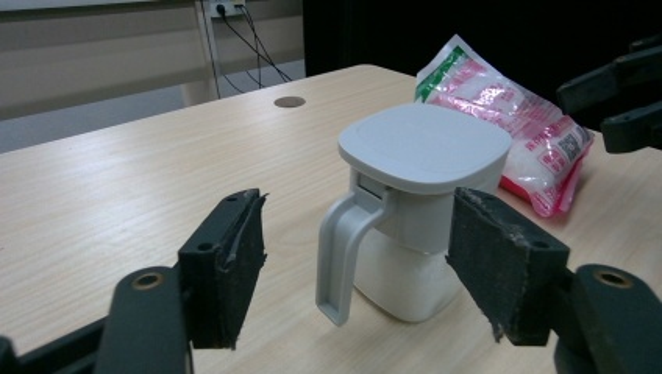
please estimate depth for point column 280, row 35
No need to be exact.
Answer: 169 centimeters
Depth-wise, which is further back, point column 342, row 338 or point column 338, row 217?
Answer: point column 342, row 338
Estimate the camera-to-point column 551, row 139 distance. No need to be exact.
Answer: 31 centimeters
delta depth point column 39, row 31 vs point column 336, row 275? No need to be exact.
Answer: 99 centimeters
